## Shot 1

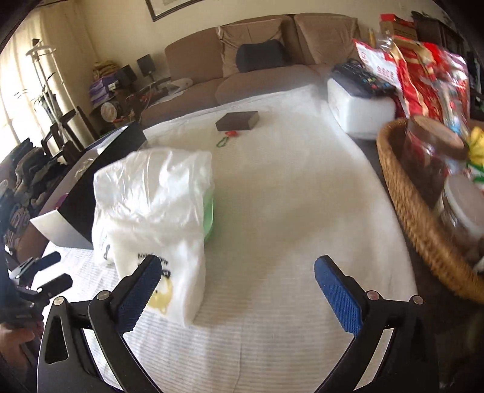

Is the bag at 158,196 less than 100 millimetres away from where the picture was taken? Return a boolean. false
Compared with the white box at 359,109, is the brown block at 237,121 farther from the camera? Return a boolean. true
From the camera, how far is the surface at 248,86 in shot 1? 924 millimetres
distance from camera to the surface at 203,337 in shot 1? 148 millimetres
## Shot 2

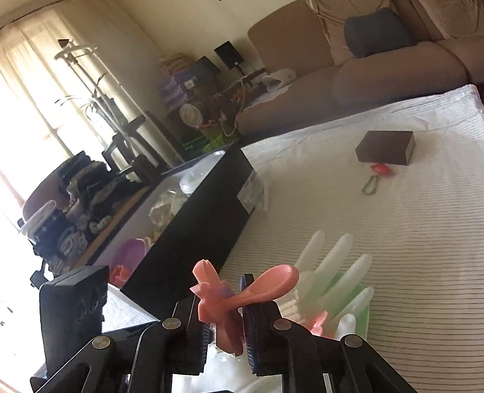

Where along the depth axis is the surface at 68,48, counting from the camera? 933 millimetres
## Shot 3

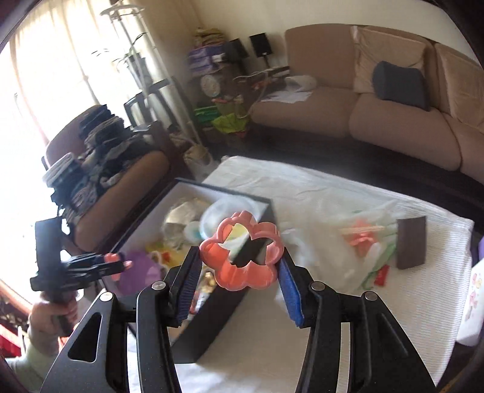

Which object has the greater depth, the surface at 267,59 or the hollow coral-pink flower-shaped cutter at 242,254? the surface at 267,59
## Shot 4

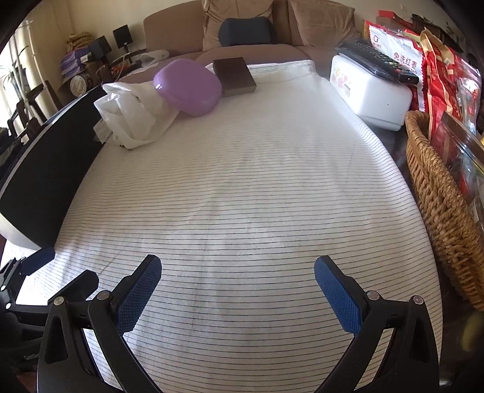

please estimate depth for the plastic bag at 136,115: 226 millimetres
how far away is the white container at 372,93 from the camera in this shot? 192 millimetres
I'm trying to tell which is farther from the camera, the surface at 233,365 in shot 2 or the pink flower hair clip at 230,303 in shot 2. the surface at 233,365 in shot 2
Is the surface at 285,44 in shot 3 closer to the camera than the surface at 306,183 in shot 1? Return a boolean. false
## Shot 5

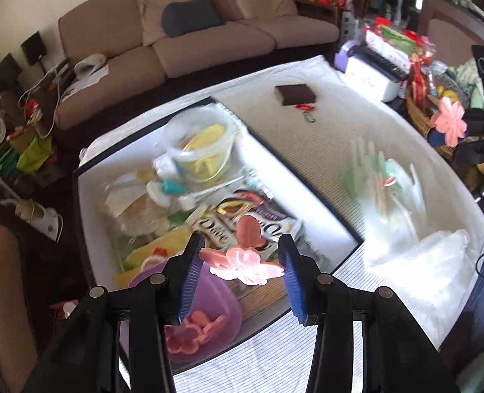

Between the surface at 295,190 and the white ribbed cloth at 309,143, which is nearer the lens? the surface at 295,190
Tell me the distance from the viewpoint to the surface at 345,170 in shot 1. 254 millimetres
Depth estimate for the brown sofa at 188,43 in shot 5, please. 852 millimetres
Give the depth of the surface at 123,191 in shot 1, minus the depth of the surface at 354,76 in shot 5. -331 millimetres
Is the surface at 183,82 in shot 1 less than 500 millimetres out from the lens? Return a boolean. false
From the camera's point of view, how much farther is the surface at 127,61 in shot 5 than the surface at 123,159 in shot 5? 510 millimetres
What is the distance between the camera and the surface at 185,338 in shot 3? 209 millimetres
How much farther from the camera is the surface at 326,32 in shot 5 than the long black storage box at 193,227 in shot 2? 692 millimetres
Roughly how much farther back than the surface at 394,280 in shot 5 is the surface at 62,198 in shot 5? 600 millimetres
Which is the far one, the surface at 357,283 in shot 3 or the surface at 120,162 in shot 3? the surface at 120,162 in shot 3
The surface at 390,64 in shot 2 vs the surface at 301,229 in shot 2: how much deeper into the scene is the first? 383 millimetres
